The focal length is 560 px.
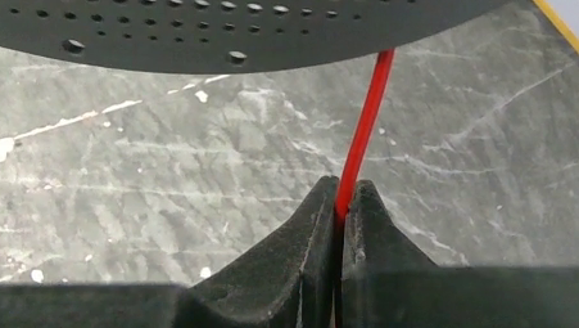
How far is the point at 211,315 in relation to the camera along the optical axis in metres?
0.042

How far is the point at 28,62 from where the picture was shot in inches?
14.63

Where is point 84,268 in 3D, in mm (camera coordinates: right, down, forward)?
(-120, 61, 354)

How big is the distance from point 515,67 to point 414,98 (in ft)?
0.277

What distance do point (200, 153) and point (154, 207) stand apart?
0.141ft

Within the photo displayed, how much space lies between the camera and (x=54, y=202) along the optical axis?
35.9 centimetres

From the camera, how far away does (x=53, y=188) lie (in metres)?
0.361

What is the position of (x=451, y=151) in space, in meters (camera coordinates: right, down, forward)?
(0.114, -0.009, 0.380)

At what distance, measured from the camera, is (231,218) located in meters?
0.364

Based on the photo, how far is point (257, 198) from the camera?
1.203 ft

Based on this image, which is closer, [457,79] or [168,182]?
[168,182]

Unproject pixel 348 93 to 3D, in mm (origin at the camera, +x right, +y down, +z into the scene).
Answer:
(41, -49, 382)

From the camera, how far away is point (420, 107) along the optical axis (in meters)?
0.384

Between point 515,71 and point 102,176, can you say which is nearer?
point 102,176

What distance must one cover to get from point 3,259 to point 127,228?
2.74 inches

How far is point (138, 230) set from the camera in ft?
1.180

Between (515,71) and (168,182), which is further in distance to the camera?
(515,71)

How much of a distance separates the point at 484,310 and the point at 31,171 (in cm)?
36.9

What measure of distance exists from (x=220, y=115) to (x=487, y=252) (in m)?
0.202

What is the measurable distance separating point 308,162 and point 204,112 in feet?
0.247

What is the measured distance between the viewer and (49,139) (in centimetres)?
36.5
